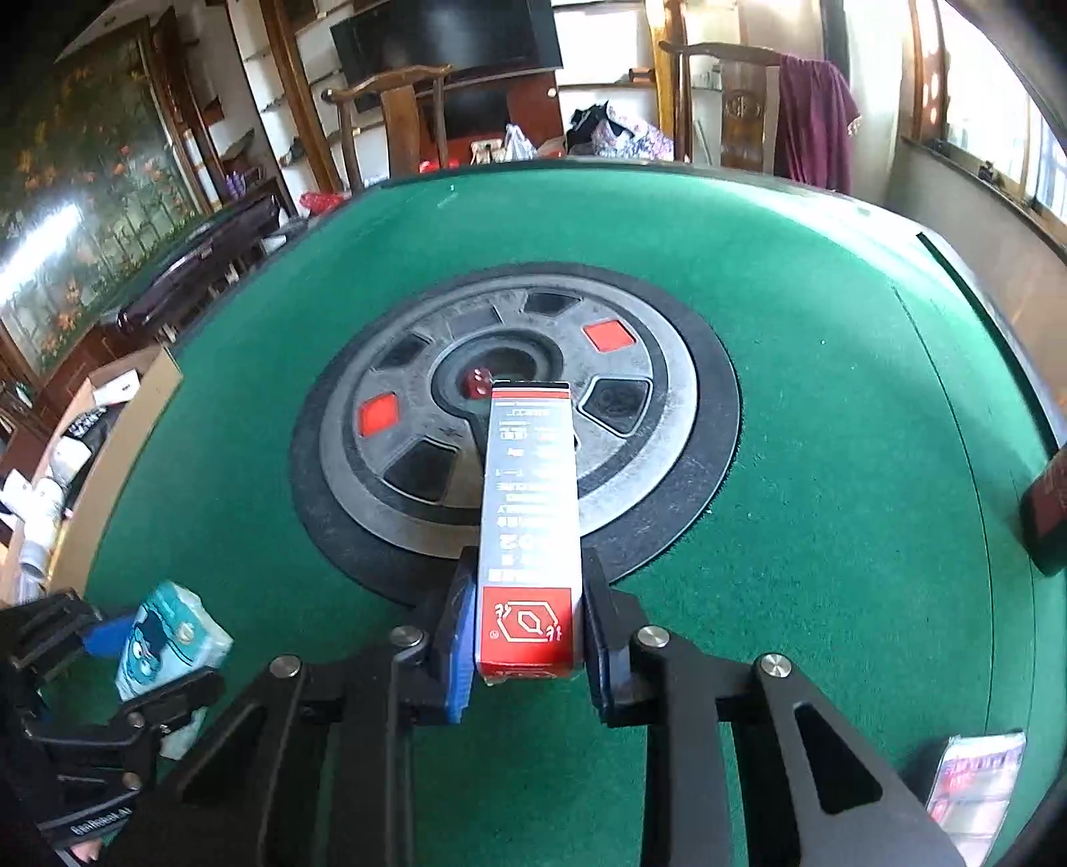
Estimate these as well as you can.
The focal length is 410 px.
<question>How far does the round metal hub at (387, 449) lie from the point of view of this shot? Give it in m.</question>
<answer>0.182 meters.</answer>
<question>I'd like to know the distance between the round metal hub at (387, 449) and the cardboard box at (527, 633). Give it in m.</question>
<answer>0.120 meters.</answer>
<question>Determine the physical width of the cardboard box at (527, 633). Give it in m.</question>
<answer>0.026 meters.</answer>
